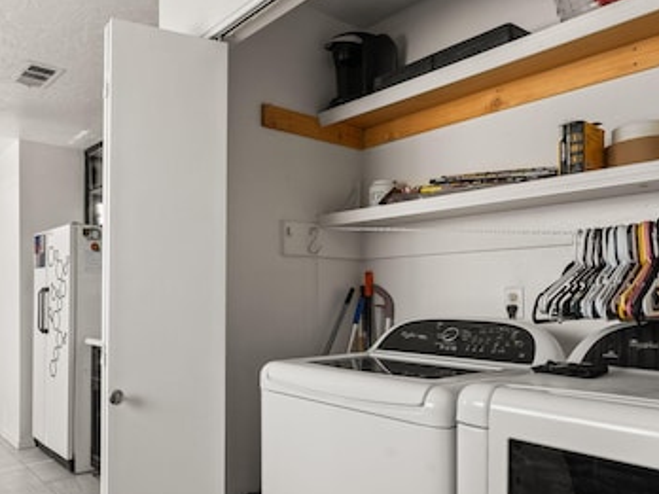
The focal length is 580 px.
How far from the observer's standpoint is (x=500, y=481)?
124cm

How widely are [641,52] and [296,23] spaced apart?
1.21 m

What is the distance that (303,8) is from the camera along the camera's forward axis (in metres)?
2.46

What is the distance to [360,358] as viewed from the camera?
1975 mm

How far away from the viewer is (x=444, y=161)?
93.4 inches

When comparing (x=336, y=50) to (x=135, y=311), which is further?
(x=336, y=50)

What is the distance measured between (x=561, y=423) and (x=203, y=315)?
110 cm

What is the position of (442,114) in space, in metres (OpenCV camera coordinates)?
(0.41, -0.49, 2.35)

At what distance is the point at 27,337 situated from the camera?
4.29 m

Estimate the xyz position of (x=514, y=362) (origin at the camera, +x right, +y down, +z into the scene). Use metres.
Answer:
(0.52, 0.34, 1.78)

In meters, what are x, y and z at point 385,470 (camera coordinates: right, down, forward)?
(0.13, 0.55, 1.44)

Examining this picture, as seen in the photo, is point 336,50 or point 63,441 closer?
point 336,50

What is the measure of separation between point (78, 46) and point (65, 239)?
1.47 metres

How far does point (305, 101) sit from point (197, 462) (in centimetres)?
147

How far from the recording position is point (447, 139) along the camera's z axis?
2368mm

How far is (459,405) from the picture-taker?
1.34 metres

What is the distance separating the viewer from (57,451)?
3.76 meters

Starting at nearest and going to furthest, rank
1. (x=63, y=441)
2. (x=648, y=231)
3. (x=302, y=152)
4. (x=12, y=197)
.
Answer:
1. (x=648, y=231)
2. (x=302, y=152)
3. (x=63, y=441)
4. (x=12, y=197)

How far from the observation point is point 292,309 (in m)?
2.31

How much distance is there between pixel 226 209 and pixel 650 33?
1.30 meters

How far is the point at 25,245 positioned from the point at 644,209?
4082 millimetres

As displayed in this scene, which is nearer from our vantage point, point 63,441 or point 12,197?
point 63,441

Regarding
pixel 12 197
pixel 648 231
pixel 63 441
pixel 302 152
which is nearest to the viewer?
pixel 648 231
